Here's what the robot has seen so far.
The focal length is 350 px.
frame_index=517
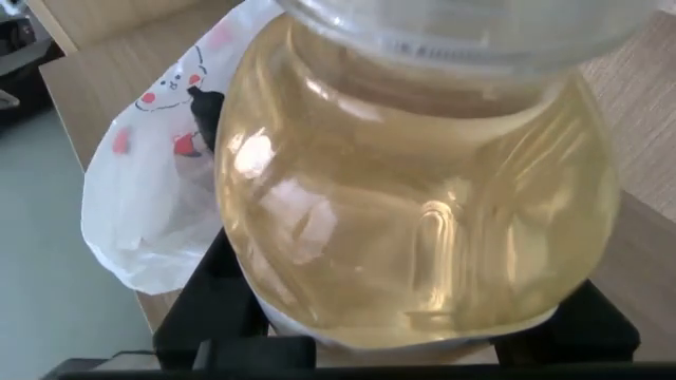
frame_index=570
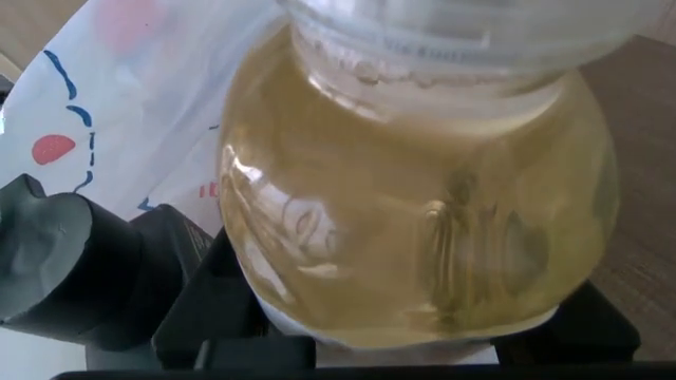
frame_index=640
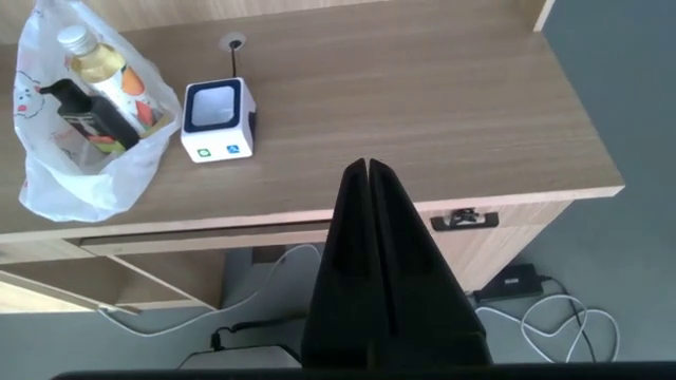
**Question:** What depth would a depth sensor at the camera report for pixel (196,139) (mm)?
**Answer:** 503

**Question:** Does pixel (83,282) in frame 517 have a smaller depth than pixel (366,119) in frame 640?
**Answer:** no

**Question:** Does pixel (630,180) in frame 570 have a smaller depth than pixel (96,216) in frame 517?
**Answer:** yes

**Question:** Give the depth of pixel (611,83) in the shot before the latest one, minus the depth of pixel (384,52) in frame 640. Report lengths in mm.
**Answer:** -402

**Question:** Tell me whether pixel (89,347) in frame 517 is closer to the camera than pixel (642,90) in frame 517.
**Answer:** no

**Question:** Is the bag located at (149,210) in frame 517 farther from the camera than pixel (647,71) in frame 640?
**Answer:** no

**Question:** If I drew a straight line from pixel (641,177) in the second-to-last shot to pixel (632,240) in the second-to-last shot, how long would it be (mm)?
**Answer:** 44

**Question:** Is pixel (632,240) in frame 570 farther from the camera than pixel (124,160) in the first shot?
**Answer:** no

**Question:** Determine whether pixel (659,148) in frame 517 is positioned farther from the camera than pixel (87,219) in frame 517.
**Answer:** yes

